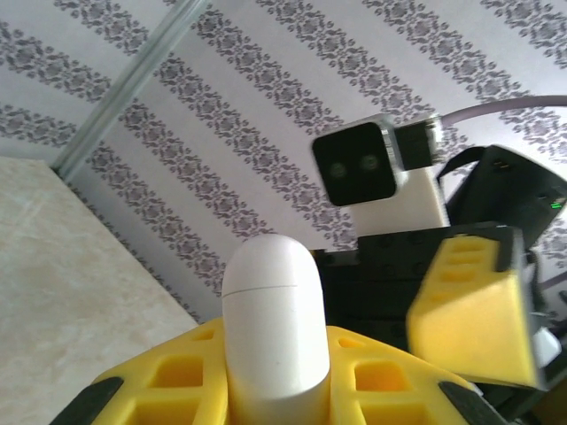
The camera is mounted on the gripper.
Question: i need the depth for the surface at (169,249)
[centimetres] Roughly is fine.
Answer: Looks like 81cm.

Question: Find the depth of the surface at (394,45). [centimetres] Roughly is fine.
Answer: It's roughly 70cm from the lens.

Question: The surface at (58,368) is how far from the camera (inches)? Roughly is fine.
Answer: Roughly 17in from the viewpoint.

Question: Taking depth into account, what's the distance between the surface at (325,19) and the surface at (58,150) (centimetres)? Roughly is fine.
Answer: approx 67cm

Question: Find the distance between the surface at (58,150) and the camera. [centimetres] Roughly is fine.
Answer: It's 80cm away.

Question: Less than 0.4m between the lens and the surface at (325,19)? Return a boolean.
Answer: false

